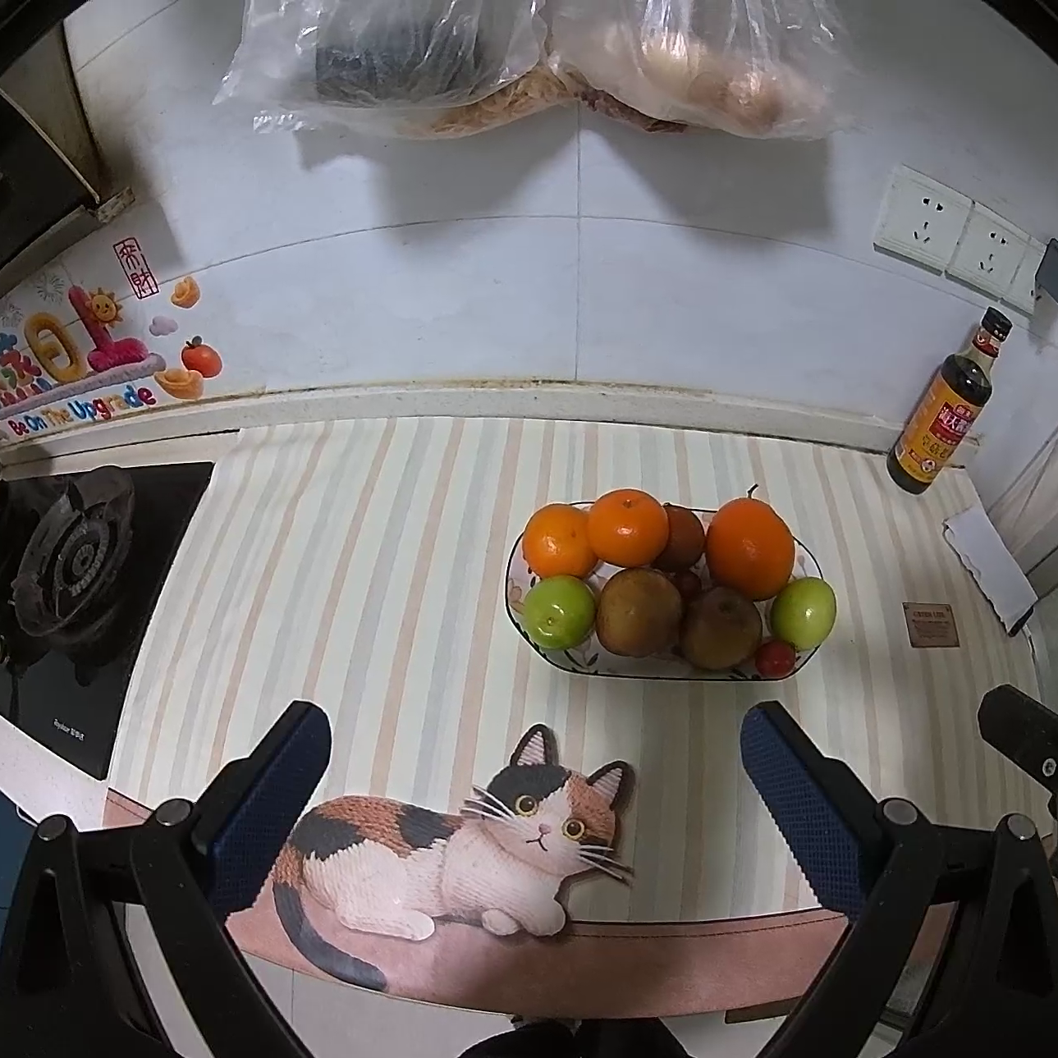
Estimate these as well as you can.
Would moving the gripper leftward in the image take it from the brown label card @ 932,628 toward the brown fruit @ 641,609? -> Yes.
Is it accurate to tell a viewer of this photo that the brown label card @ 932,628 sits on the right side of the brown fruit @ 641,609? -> Yes.
